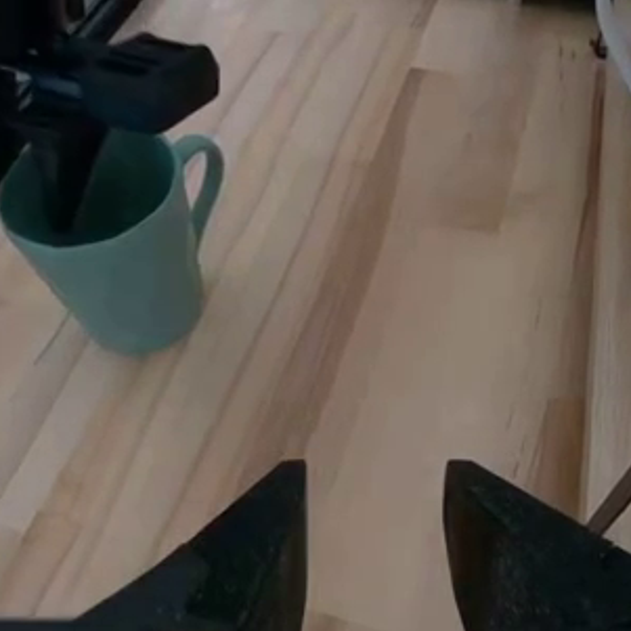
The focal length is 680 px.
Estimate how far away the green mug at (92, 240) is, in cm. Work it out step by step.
Physical size ≈ 8.9 cm
Endpoints: (7, 236), (197, 247)
Apparent size = √((197 − 7)² + (247 − 236)²) = 190 px
Distance = focal length × physical size / apparent size = 680 × 8.9 / 190 = 31.9 cm
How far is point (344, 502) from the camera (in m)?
0.329
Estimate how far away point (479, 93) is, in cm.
48.2
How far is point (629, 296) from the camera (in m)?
0.328
